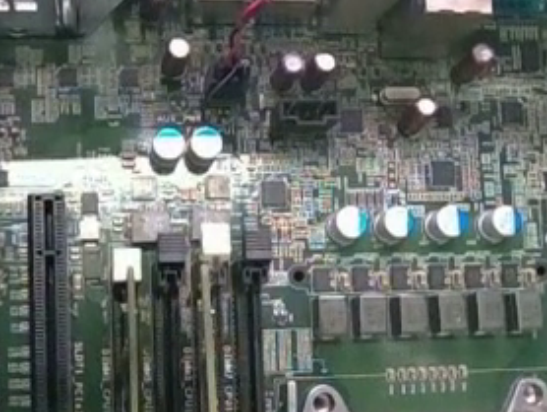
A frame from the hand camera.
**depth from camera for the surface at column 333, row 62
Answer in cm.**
The camera is 20.2 centimetres from the surface at column 333, row 62.

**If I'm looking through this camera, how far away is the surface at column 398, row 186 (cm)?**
It's roughly 21.3 centimetres from the lens.

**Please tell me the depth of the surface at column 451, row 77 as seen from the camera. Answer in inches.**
Looks like 8.7 inches.

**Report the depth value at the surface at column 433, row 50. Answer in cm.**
Depth: 21.5 centimetres.

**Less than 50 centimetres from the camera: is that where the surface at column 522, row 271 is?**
Yes.

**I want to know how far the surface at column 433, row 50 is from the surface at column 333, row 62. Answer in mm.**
My estimate is 30 millimetres.

